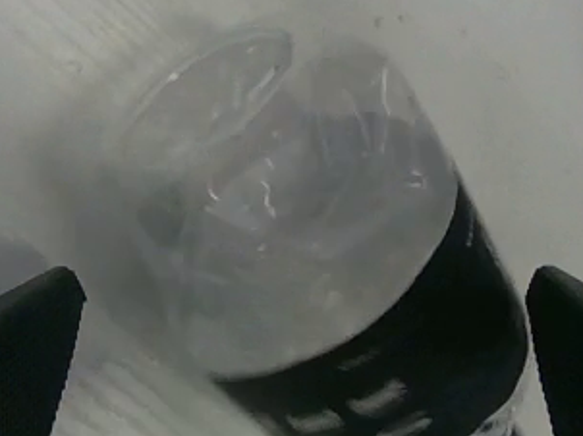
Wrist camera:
Need to know if the surface at column 541, row 361 is further from the camera than the surface at column 527, row 141. (yes/no) -> No
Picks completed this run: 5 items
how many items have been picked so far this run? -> 5 items have been picked so far.
As seen in the photo, which lies farther from the camera: the dark label near column 450, row 336 or the surface at column 112, row 209? Answer in a sentence. -> It's the surface at column 112, row 209.
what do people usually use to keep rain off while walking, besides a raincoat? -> An umbrella
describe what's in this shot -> A clear plastic container with a black band sits on a pale surface, between two dark gripper fingers.
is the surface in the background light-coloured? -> Yes, it's pale
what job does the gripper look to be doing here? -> Probably picking up an object
